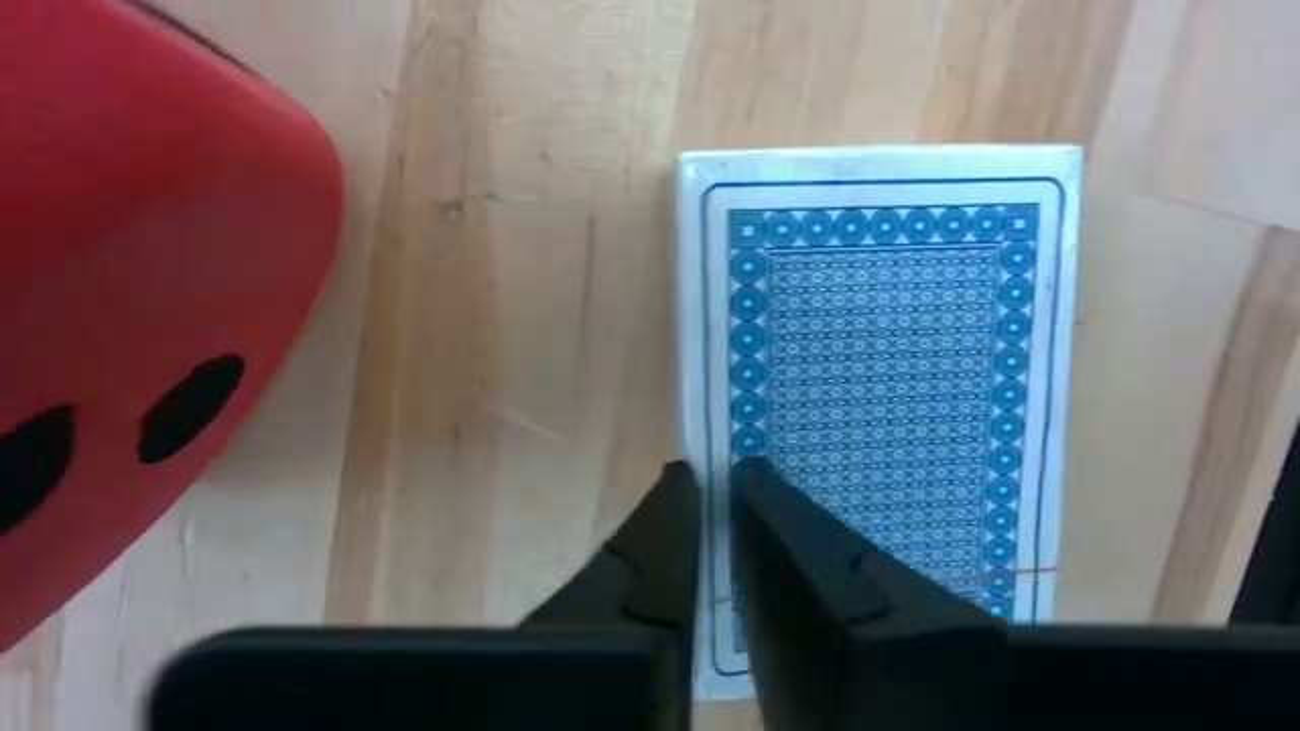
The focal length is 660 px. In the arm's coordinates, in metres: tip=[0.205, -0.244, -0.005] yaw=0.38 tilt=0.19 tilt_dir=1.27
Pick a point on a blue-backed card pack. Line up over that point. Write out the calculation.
Blue-backed card pack: pixel (888, 386)
Where the gripper would land: (703, 463)
Offset right in the picture ~ 0.030 m
Offset up in the picture ~ 0.016 m
Picture right, in the arm's axes = (cos(yaw), sin(yaw)) = (cos(0.38), sin(0.38)) = (0.929, 0.371)
Picture up, in the arm's axes = (-sin(yaw), cos(yaw)) = (-0.371, 0.929)
Move = offset right * picture right + offset up * picture up = 0.030 * (0.929, 0.371) + 0.016 * (-0.371, 0.929) = (0.022, 0.026) m
Goal = tip + move = (0.205, -0.244) + (0.022, 0.026) = (0.227, -0.218) m
Distance to move = sqrt(0.022**2 + 0.026**2) = 0.034 m
Already lined up (within 0.02 m)? 0.034 >= 0.02, so no
